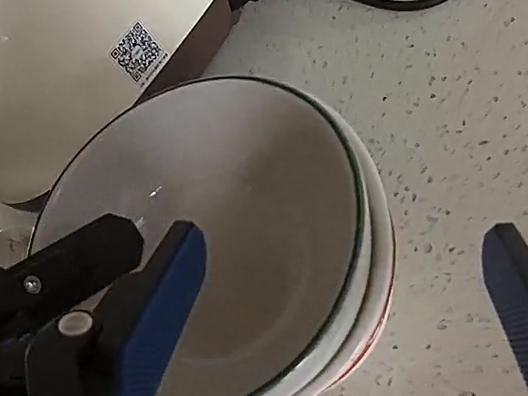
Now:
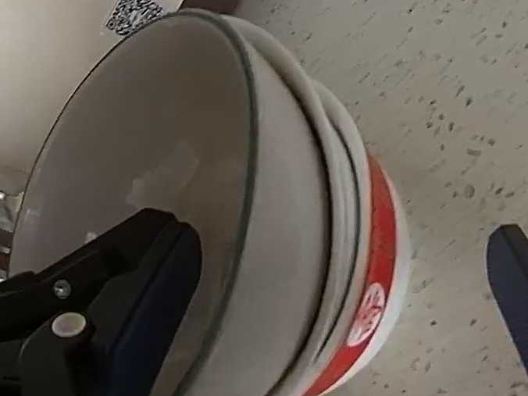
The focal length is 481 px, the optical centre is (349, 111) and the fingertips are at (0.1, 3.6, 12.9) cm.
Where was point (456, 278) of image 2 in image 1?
[415, 312]
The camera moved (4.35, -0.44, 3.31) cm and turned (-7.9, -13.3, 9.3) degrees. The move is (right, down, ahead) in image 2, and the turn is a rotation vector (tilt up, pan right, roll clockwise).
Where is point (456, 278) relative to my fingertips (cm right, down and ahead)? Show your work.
Match in image 1: (415, 312)
Lens distortion: significant, but it mostly cancels in the depth
Corrected for the turn = (415, 312) rotated by (7.9, 13.3, -9.3) degrees = (556, 226)
Parallax in x = 556 - 456 = 100 px
Pixels from centre = 556 - 349 = 207 px
Depth = (focal length * move right - pixels from centre * move ahead) / parallax = (481 * 4.35 - 207 * 3.31) / 100 = (2092.35 - 685.17) / 100 = 1407.18 / 100 = 14.1 cm
Right of the camera ~ 3.3 cm
Down from the camera ~ 5.2 cm
From the fingertips = (right, down, depth) - fingertips = (3.3, 5.2, 14.1) - (0.1, 3.6, 12.9) = (3.2, 1.6, 1.2) cm
Is that point where the fingertips would close? maybe
